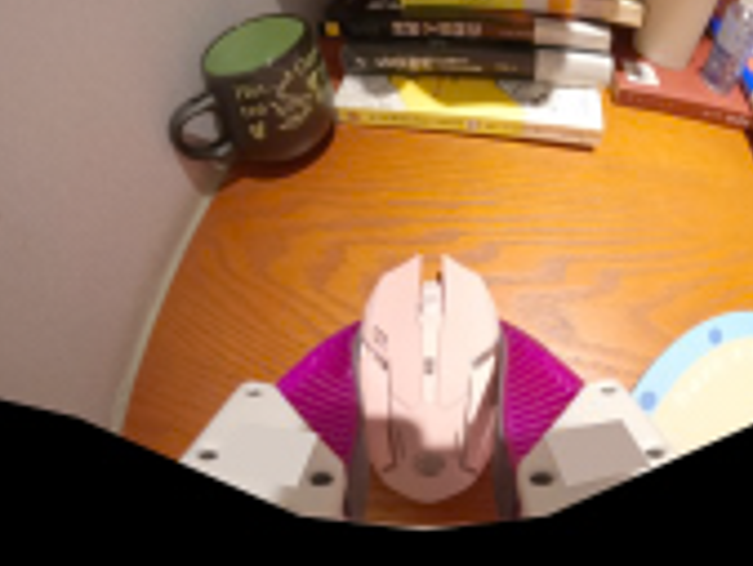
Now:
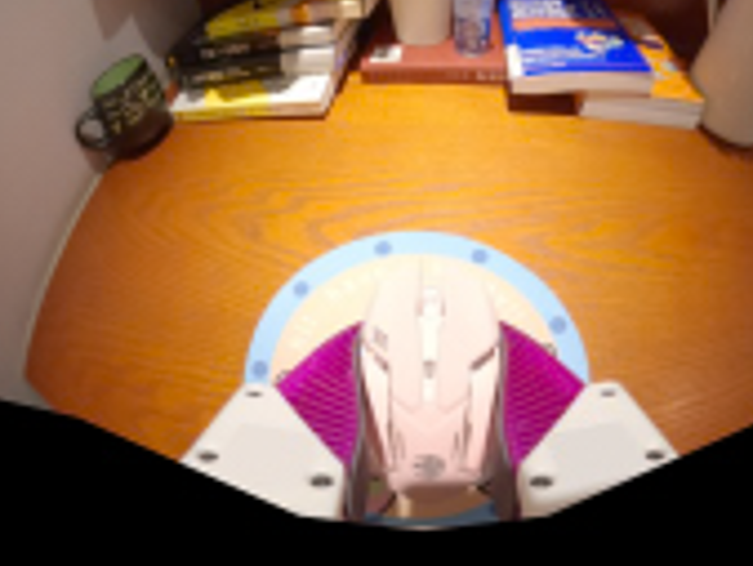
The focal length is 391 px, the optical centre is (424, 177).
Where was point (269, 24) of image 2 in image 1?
[511, 5]
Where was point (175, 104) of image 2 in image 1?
[343, 97]
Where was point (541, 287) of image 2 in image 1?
out of view
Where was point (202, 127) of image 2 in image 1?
[394, 136]
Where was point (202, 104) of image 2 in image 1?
[398, 103]
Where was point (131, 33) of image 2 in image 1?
out of view
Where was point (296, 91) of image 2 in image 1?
[559, 108]
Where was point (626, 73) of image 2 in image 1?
out of view
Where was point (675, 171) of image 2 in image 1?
out of view
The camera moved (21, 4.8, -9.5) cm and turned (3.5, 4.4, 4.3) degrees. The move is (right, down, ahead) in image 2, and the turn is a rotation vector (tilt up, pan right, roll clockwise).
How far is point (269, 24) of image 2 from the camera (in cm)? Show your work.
Same point in image 1: (511, 5)
Lens distortion: too large to triangulate
Depth by eye ≈ 38.9 cm
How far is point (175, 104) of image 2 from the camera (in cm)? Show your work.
Same point in image 1: (343, 97)
Lens distortion: too large to triangulate
Depth by eye ≈ 40.3 cm
